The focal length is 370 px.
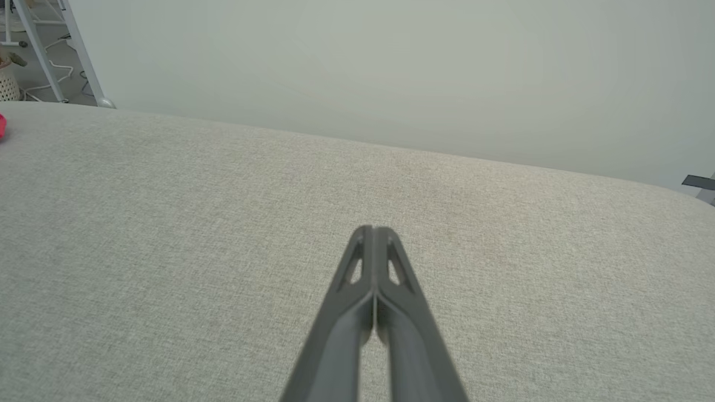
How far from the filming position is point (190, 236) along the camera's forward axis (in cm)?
29.2

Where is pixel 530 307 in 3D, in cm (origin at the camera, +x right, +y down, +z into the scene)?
(12.4, 7.7, 25.8)

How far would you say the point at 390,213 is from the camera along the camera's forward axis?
0.33 m

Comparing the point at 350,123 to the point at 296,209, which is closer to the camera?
the point at 296,209

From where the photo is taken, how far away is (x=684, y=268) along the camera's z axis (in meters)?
0.31

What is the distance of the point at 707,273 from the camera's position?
1.001 ft

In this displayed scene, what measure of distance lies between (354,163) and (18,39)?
2.40 m

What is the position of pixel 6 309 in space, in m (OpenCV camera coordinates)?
(-0.234, 0.073, 0.235)

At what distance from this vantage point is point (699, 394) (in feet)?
0.71

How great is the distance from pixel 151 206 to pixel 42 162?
157 millimetres

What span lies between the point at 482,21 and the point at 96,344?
0.56 metres

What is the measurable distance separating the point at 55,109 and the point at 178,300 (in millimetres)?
426

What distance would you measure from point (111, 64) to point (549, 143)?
2.757ft

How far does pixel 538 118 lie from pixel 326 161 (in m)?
0.38

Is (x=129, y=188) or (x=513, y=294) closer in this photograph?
(x=513, y=294)

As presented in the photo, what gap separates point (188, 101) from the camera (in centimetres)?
72.9

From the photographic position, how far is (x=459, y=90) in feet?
1.90

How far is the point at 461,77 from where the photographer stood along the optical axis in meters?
0.57

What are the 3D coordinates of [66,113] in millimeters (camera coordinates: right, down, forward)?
(-386, -116, 477)

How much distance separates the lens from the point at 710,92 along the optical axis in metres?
0.50

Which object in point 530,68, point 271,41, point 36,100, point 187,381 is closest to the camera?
point 187,381

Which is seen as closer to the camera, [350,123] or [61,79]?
[350,123]

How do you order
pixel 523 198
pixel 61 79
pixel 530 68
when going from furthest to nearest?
pixel 61 79
pixel 530 68
pixel 523 198
